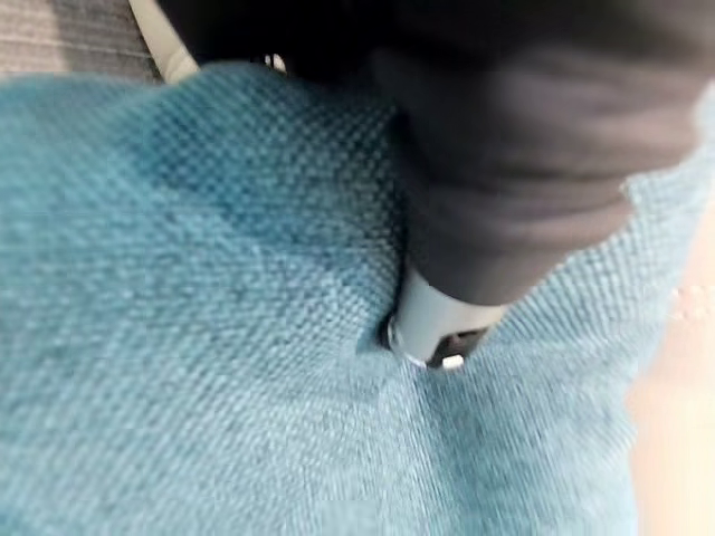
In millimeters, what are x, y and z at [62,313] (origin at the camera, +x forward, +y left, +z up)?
(65, 56, -5)

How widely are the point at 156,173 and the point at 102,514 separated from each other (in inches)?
2.74

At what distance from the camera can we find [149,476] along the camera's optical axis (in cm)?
7.5

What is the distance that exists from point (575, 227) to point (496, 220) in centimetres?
1.5

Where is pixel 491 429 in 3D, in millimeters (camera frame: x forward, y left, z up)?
(107, -38, -43)

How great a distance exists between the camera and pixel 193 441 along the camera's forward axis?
78mm

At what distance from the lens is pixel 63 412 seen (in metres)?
0.066

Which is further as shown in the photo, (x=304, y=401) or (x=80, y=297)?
(x=304, y=401)

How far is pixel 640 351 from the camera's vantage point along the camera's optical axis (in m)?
0.106

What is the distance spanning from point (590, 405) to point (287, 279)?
0.100 meters

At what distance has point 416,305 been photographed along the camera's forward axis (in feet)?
0.279

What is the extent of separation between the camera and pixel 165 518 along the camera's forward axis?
78mm

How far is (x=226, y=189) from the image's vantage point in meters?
0.072

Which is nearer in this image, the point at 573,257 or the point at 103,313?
the point at 103,313

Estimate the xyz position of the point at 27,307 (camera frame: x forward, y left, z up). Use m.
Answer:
(0.062, 0.060, -0.003)

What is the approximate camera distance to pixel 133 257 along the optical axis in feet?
0.220

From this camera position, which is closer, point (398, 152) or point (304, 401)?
point (398, 152)

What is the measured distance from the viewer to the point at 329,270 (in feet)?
0.262

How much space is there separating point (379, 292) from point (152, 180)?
0.053 meters

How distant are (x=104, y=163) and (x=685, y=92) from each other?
0.310ft
